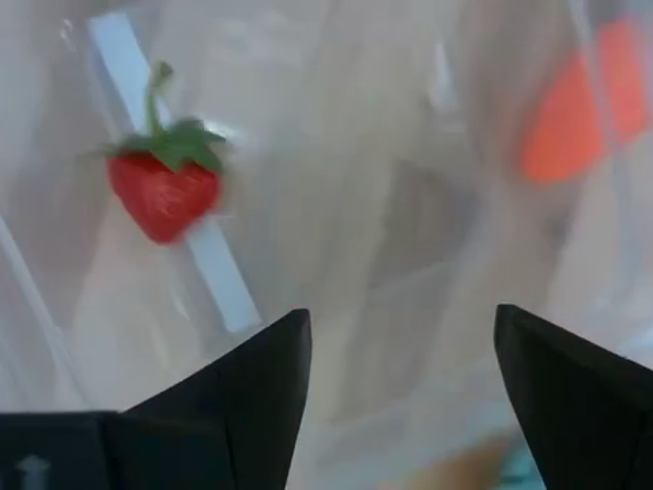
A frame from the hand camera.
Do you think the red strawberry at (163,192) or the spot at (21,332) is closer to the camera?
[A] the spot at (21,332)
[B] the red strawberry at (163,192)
B
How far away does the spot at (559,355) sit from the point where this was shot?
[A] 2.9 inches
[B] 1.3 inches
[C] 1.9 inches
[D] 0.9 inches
A
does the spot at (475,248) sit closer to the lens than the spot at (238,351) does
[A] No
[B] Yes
A
